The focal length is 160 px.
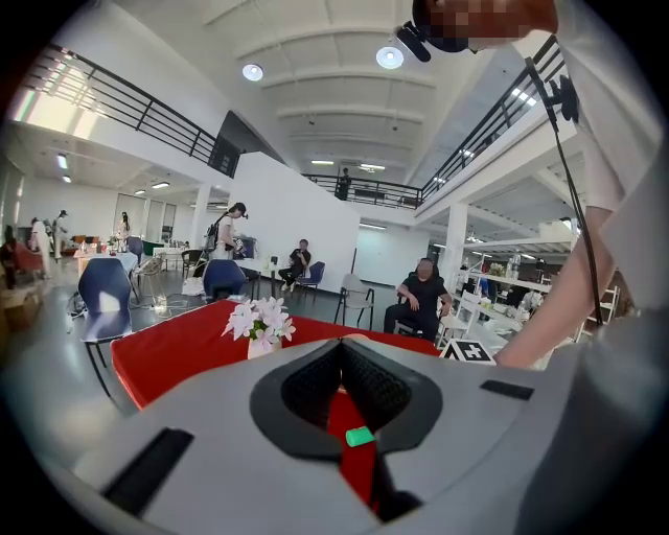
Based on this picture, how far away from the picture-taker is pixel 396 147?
5.595 meters

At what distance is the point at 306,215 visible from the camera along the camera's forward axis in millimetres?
3663

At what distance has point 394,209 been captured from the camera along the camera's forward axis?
4.841m

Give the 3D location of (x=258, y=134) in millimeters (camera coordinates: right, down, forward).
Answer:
(-2613, -4402, 4114)

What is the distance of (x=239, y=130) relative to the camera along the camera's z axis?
4.351 meters

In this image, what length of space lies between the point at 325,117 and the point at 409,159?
4042mm

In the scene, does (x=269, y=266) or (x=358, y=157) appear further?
(x=358, y=157)

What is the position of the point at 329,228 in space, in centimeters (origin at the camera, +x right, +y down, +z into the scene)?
(-15.7, -86.5, 368.5)

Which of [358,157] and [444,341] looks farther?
[358,157]

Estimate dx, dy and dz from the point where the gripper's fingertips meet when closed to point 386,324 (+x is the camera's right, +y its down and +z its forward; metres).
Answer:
(0.607, 0.686, 1.731)

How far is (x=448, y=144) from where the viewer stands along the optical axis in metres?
4.206

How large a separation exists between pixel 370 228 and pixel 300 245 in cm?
297.1

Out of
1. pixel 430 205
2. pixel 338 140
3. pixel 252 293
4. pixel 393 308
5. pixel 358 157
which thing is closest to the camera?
pixel 393 308

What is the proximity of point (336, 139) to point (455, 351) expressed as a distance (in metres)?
7.811

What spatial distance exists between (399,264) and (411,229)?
4.429 ft

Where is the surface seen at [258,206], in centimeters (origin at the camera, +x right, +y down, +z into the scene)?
(-200.7, -151.4, 372.3)

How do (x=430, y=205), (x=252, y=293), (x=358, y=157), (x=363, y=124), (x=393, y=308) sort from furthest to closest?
1. (x=358, y=157)
2. (x=363, y=124)
3. (x=430, y=205)
4. (x=252, y=293)
5. (x=393, y=308)

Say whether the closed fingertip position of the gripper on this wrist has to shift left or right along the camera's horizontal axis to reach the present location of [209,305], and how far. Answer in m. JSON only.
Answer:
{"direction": "left", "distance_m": 0.642}

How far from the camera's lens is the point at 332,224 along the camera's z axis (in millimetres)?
3677

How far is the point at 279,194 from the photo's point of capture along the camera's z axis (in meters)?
3.654

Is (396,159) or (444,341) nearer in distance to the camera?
(444,341)

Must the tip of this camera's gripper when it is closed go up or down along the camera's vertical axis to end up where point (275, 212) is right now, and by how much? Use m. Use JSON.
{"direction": "up", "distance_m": 1.354}

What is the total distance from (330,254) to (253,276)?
2046 millimetres

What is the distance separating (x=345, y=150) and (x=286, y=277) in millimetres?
6615

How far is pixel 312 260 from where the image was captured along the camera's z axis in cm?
375.5

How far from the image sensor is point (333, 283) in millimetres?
3804

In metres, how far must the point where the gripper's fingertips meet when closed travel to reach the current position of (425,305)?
2.041
